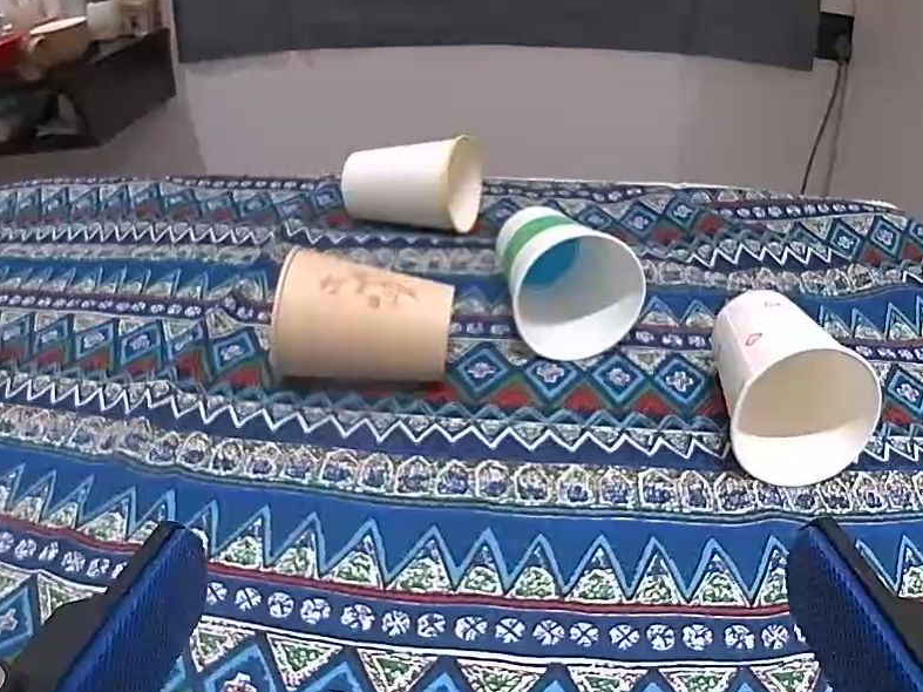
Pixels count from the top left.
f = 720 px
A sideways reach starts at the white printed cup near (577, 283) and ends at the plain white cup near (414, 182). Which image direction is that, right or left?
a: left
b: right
a: left
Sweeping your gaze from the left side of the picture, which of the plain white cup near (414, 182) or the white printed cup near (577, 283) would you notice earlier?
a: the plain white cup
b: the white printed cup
a: the plain white cup
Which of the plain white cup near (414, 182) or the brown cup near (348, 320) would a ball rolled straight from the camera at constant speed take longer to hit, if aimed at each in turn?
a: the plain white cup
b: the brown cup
a: the plain white cup
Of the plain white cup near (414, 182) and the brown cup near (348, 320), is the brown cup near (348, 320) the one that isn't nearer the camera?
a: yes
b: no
b: no
